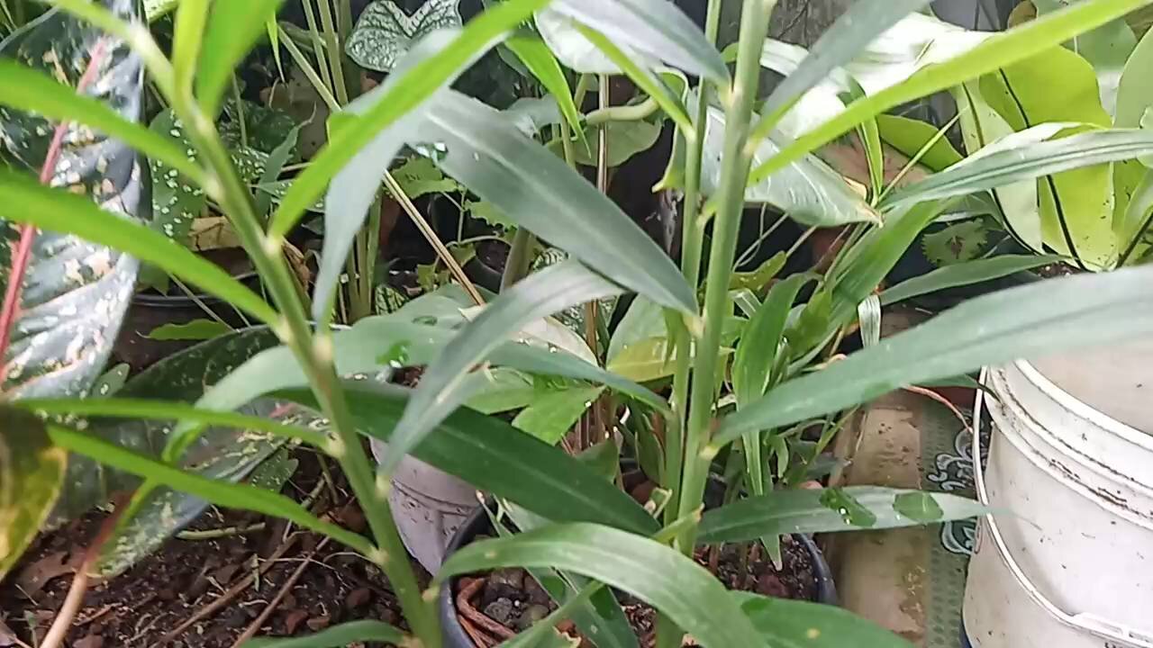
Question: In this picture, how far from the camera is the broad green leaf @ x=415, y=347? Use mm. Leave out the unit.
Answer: 712

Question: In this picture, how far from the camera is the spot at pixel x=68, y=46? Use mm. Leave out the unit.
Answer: 744

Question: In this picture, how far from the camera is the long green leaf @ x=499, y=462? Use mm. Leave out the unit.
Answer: 720

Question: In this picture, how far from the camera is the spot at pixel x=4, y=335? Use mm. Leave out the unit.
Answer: 741

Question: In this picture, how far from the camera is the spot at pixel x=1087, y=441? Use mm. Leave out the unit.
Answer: 882

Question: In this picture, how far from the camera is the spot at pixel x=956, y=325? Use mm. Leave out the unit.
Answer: 639

